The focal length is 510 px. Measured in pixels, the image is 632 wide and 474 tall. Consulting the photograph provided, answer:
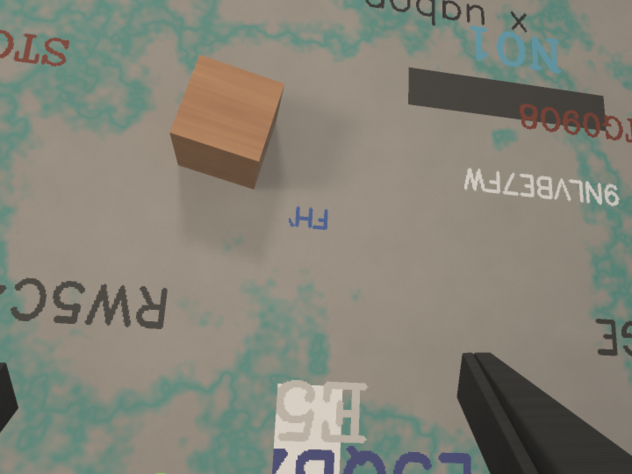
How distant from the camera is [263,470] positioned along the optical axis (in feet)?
0.71

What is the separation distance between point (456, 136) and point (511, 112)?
3.7cm

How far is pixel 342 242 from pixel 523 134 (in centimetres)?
12.0

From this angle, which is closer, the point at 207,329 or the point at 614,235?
the point at 207,329

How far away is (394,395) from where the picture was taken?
23.3cm

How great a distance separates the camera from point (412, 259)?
0.25 meters

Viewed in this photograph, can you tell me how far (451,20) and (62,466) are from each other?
0.949 feet

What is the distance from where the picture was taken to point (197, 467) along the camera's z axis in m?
0.21

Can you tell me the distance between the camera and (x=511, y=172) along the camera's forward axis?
0.27m

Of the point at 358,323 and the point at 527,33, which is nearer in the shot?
the point at 358,323

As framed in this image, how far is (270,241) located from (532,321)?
13.6 cm

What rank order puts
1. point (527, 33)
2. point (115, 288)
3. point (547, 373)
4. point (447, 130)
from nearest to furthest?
point (115, 288) < point (547, 373) < point (447, 130) < point (527, 33)

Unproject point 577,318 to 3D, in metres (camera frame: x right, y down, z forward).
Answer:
(0.133, 0.041, 0.258)

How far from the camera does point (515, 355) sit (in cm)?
24.8

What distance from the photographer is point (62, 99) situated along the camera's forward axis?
0.24 meters

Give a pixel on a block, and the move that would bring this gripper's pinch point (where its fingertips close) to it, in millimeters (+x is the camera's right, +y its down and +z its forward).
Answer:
[226,121], offset (-25, -70, 127)

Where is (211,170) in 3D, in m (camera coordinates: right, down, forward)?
(-0.048, -0.031, 0.234)

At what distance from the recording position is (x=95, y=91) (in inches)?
9.47
